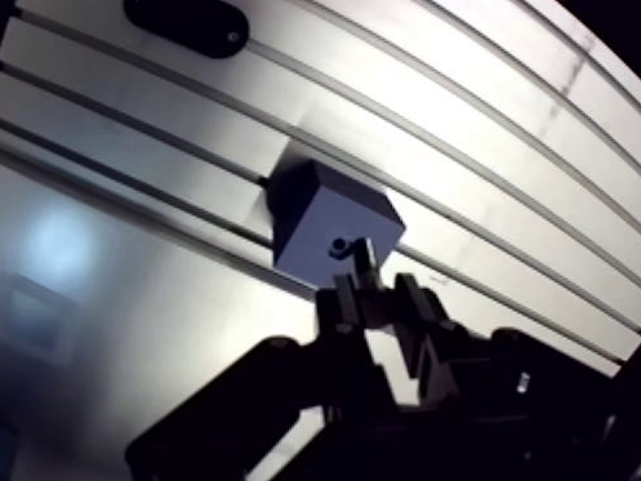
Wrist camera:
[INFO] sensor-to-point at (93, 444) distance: 0.515 m
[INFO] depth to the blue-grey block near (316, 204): 0.349 m
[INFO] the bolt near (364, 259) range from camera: 0.199 m
